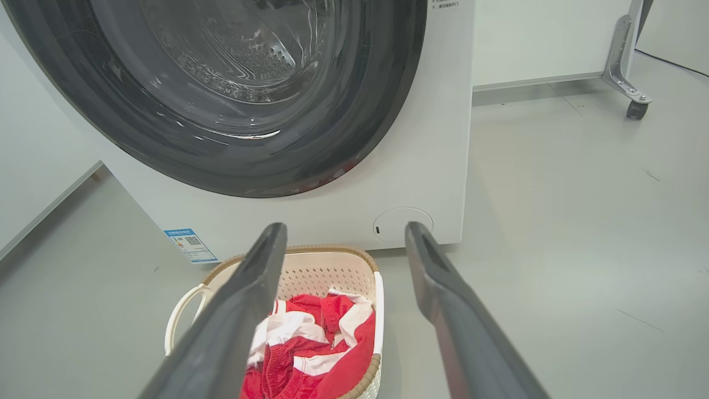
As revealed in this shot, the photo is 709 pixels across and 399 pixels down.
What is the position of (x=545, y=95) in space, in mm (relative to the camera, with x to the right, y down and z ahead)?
(657, -359, 1052)

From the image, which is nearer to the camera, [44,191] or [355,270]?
[355,270]

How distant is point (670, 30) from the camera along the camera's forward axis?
3.794ft

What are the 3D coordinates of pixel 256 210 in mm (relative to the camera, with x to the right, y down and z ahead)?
(-182, 21, 563)

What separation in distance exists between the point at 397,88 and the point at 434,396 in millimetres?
419

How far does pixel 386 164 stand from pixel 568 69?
0.866 meters

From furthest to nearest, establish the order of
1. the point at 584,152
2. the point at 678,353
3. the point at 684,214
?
the point at 584,152
the point at 684,214
the point at 678,353

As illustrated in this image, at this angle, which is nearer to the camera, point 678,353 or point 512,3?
point 678,353

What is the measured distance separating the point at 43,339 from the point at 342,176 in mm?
814

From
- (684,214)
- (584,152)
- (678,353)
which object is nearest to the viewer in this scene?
(678,353)

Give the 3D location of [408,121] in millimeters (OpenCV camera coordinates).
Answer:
(78, -112, 444)

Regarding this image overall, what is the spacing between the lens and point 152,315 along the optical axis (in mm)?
641

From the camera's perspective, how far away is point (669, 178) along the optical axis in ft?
2.032

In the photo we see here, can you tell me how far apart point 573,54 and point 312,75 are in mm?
935

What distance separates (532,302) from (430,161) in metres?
0.283

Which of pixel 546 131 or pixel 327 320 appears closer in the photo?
pixel 327 320

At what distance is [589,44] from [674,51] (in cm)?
59.2

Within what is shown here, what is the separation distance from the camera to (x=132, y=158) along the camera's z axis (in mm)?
512

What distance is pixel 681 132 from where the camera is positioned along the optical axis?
28.87 inches

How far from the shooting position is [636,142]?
0.741 metres

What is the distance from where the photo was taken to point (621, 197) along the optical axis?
60.6 cm

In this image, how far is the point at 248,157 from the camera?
47.3 cm

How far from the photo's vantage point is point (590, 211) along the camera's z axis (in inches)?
23.44
